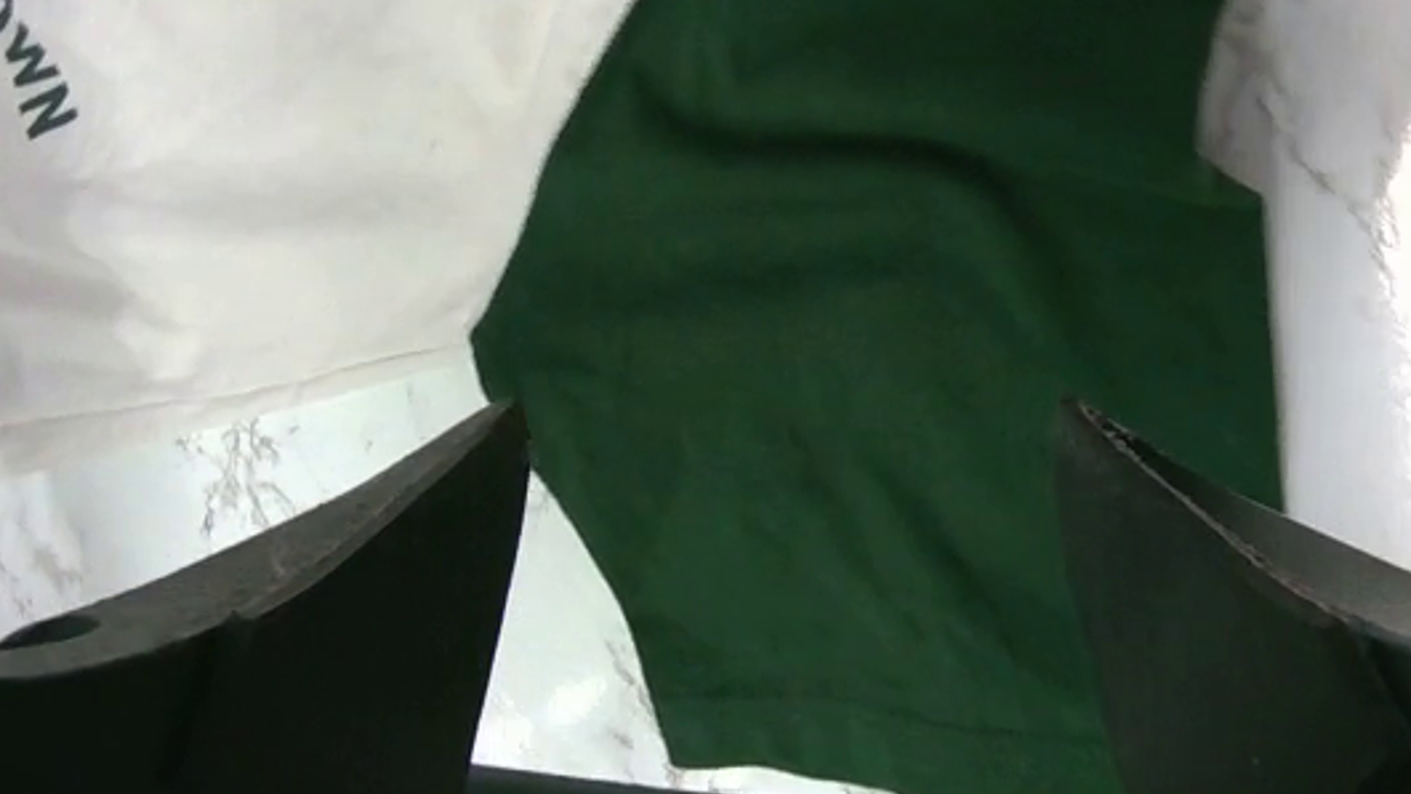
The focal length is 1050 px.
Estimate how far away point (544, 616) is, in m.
0.347
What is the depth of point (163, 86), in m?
0.360
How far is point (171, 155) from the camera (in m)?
0.368
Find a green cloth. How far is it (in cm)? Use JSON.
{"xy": [877, 198], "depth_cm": 25.4}
